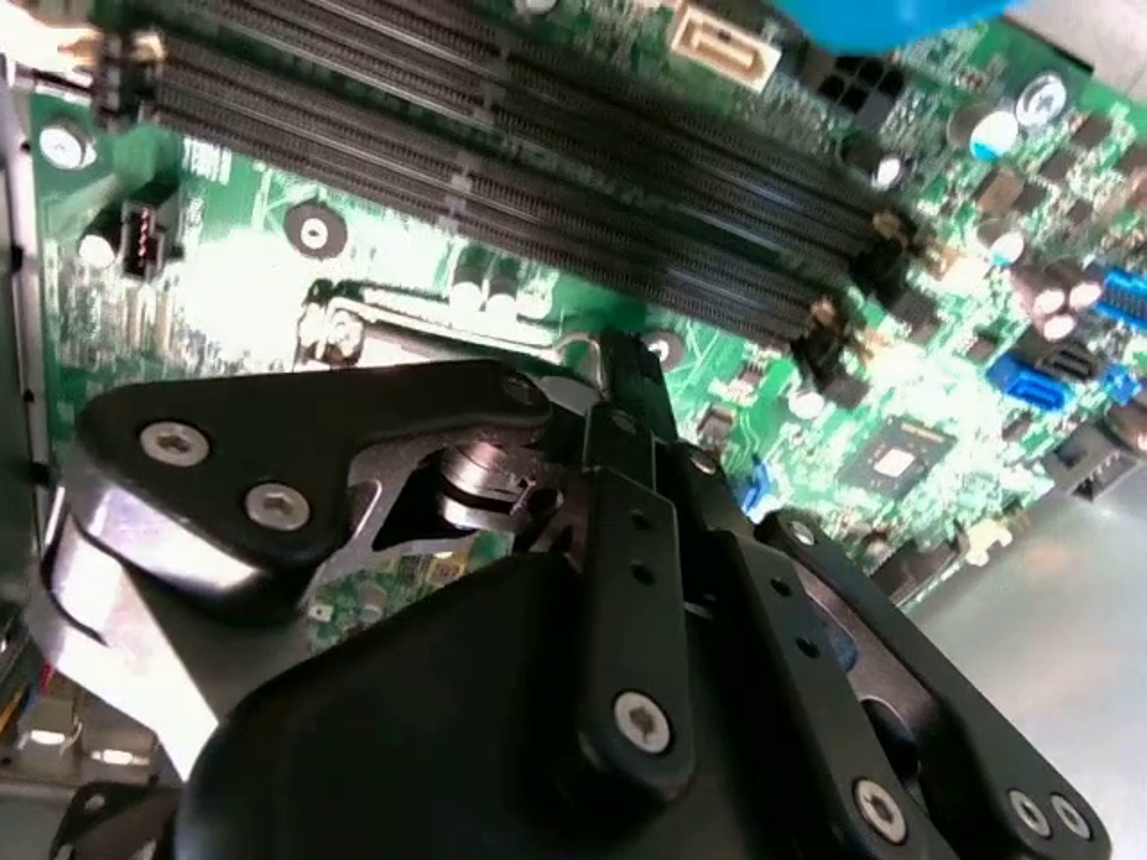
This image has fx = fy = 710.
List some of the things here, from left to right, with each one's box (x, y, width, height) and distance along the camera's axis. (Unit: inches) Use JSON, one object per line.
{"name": "green motherboard", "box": [30, 0, 1117, 645], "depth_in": 5.5}
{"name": "blue plastic object", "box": [737, 455, 41, 68], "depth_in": 6.5}
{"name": "blue plastic object", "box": [987, 353, 85, 59], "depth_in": 6.2}
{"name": "blue plastic object", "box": [1093, 267, 54, 64], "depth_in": 5.8}
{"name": "blue plastic object", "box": [1100, 364, 43, 41], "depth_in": 6.1}

